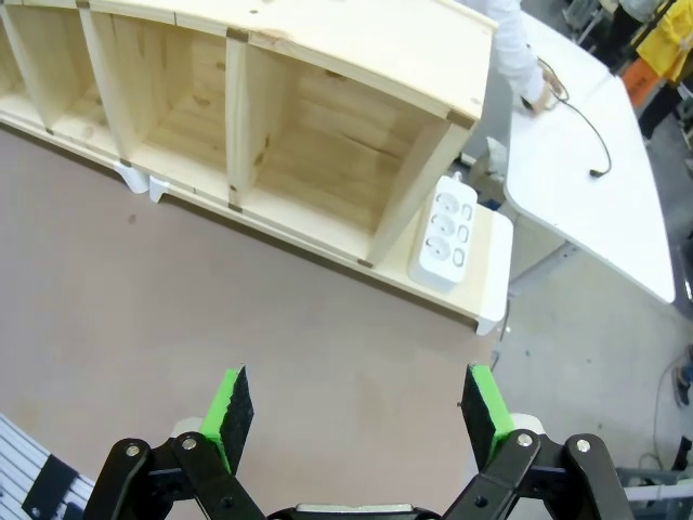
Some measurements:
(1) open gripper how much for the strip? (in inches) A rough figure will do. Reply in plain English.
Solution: Approximately 3 inches.
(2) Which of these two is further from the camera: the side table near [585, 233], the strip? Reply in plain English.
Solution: It's the side table.
